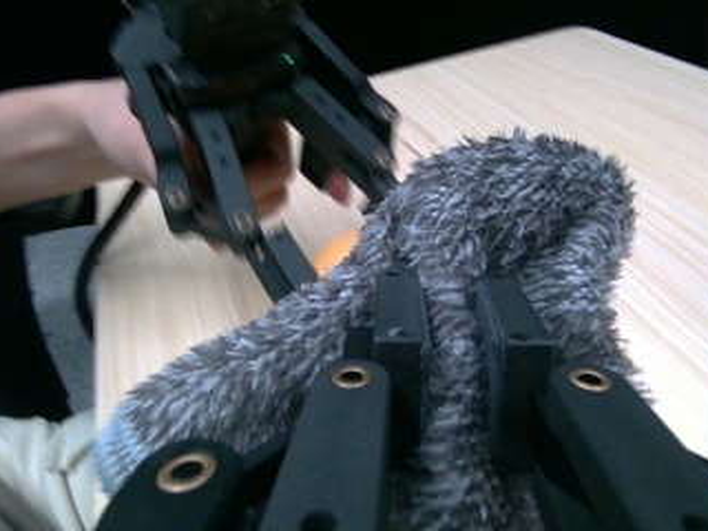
By my estimate, pixel x=235, y=111 is 18.8 cm from the camera.
The z-distance from the camera to pixel x=450, y=47 is 65.7 cm.
Seen from the camera, pixel x=571, y=337 lies at a depth of 8.4 cm.
Looking at pixel x=412, y=505 and pixel x=91, y=131, what sits nearer the lens is pixel x=412, y=505.
Pixel x=304, y=204 has a depth from the camera of 38.2 cm.
In camera coordinates, pixel x=21, y=178 has a depth of 28.9 cm.
